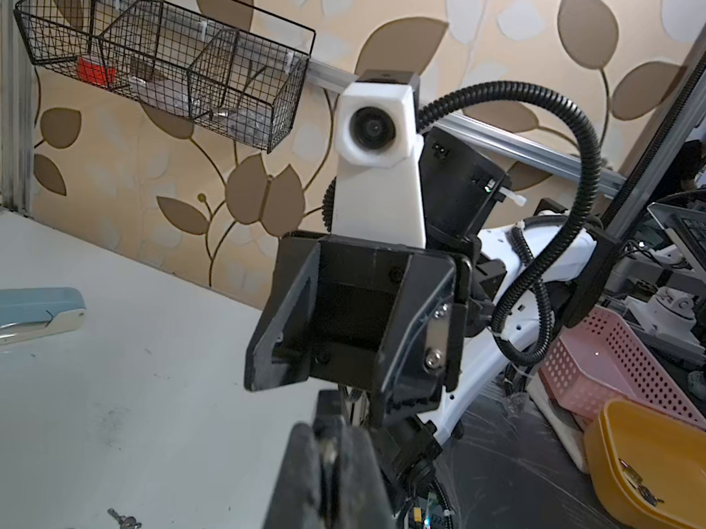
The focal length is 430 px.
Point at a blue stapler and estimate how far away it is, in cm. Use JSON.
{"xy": [2, 316], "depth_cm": 56.0}
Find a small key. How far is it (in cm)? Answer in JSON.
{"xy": [128, 524], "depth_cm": 45.2}
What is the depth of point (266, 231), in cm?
81.6
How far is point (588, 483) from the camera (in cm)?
68.1
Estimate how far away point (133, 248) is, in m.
0.877
